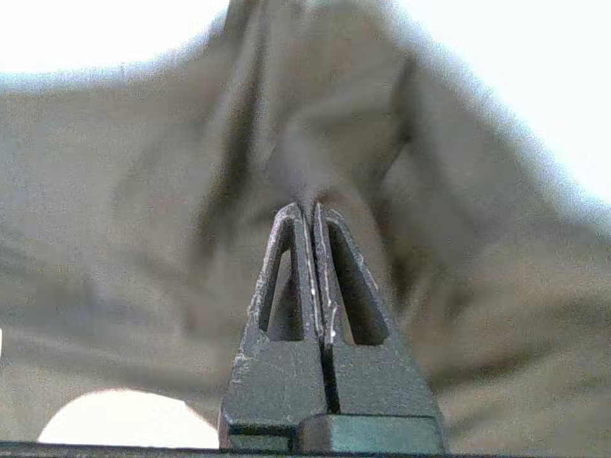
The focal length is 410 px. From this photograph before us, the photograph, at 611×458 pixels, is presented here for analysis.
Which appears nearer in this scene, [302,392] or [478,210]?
[302,392]

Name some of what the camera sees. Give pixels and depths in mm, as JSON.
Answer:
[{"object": "garment", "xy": [54, 223], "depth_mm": 200}]

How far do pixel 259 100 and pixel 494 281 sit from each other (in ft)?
0.414

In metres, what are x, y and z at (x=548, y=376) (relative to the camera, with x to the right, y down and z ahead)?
(0.102, 0.062, 0.180)

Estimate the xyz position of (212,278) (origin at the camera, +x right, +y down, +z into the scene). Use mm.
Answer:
(-43, 23, 187)

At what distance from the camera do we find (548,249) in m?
0.182

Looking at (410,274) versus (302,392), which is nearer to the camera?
(302,392)

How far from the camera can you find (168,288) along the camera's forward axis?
190 mm

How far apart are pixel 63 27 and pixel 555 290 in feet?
0.841

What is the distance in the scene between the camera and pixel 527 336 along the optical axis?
178mm

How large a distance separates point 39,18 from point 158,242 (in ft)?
0.428

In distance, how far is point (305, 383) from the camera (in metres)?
0.074

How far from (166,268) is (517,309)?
155mm

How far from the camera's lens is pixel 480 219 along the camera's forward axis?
0.186 metres

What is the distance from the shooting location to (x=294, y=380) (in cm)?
7.5

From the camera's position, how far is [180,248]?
0.186 m

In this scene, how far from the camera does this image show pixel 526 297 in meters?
0.177
